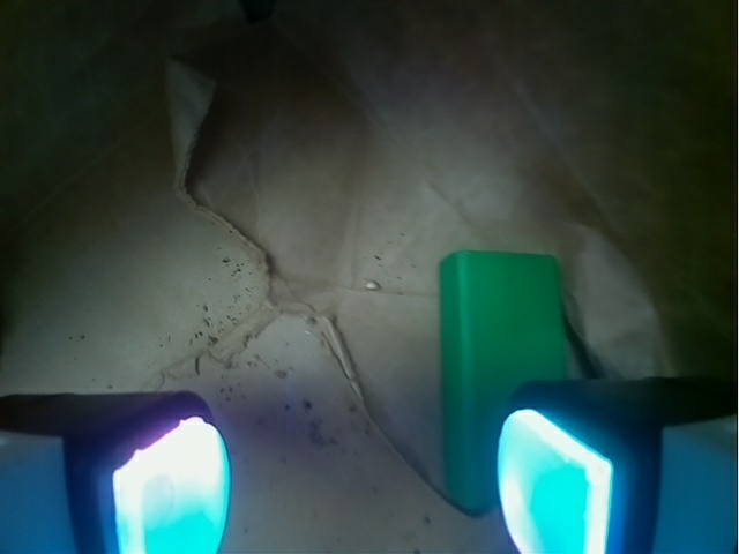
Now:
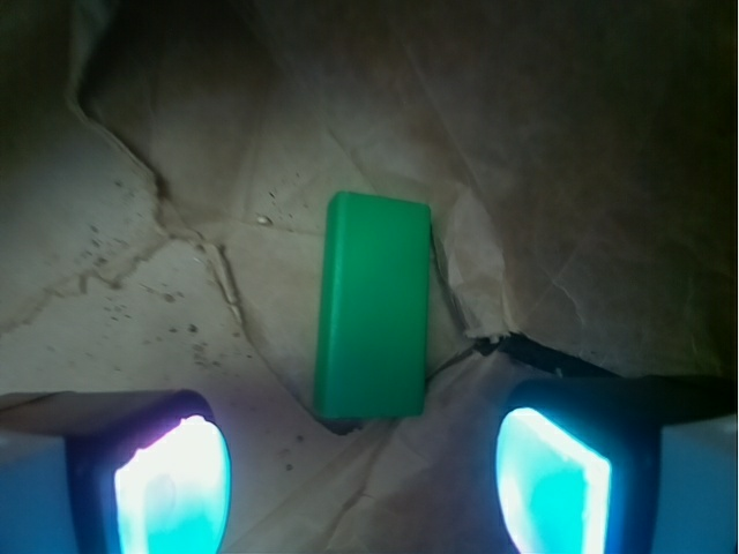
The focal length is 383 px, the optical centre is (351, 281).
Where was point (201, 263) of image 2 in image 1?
[312, 336]
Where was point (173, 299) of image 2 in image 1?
[286, 375]
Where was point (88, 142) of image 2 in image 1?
[195, 222]
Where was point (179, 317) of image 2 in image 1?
[293, 394]
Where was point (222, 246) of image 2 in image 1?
[333, 317]
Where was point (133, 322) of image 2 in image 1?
[247, 402]
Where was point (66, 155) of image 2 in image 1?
[175, 236]
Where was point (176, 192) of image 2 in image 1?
[284, 266]
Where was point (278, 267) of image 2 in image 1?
[391, 333]
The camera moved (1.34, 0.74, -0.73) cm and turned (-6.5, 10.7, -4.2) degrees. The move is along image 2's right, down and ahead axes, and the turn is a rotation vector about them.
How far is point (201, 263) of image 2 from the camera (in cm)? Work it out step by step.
Same point in image 1: (312, 336)
Lens distortion: small
Without the rotation = (312, 336) rotated by (6.5, -10.7, 4.2) degrees = (236, 288)
Parallax in x = 236 - 201 = 35 px
Pixels from centre = 236 - 351 = -115 px
Depth = (focal length * move right - pixels from centre * move ahead) / parallax = (383 * 1.34 - (-115) * (-0.73)) / 35 = (513.22 - 83.95) / 35 = 429.27 / 35 = 12.3 cm
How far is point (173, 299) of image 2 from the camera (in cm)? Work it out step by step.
Same point in image 1: (286, 375)
Lens distortion: small
Without the rotation = (286, 375) rotated by (6.5, -10.7, 4.2) degrees = (206, 326)
Parallax in x = 206 - 173 = 33 px
Pixels from centre = 206 - 351 = -145 px
Depth = (focal length * move right - pixels from centre * move ahead) / parallax = (383 * 1.34 - (-145) * (-0.73)) / 33 = (513.22 - 105.85) / 33 = 407.37 / 33 = 12.3 cm
